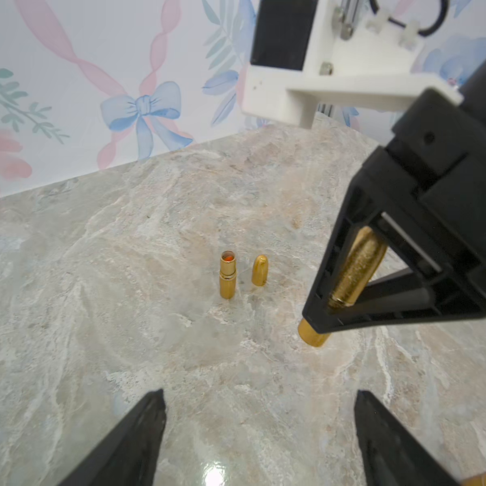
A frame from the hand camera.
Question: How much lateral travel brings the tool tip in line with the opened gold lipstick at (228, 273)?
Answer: 3.5cm to the left

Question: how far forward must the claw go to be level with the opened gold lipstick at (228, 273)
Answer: about 18.9cm

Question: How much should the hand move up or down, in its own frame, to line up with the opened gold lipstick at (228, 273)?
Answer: 7.0cm down

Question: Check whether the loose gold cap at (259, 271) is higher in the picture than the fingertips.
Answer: yes

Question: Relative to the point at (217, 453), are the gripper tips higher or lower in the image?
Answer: higher

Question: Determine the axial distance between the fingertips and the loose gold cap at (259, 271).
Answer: about 21.8cm

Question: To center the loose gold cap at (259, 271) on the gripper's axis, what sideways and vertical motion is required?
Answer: 0.1cm to the left, 8.6cm down

